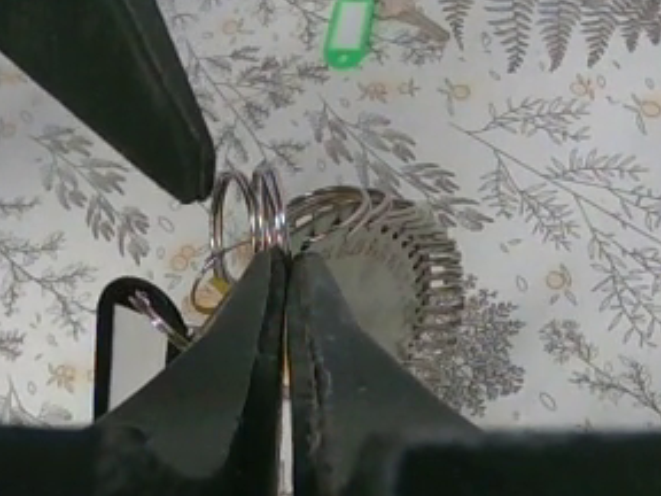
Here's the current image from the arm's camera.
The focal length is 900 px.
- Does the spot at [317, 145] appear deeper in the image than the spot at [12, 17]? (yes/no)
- yes
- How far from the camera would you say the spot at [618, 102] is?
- ~17 in
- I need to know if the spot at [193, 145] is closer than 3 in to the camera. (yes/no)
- no
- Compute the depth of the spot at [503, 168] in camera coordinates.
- ~16 in
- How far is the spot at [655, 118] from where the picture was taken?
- ~16 in
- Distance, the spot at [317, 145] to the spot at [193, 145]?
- ~12 in
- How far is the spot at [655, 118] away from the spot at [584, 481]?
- ~16 in
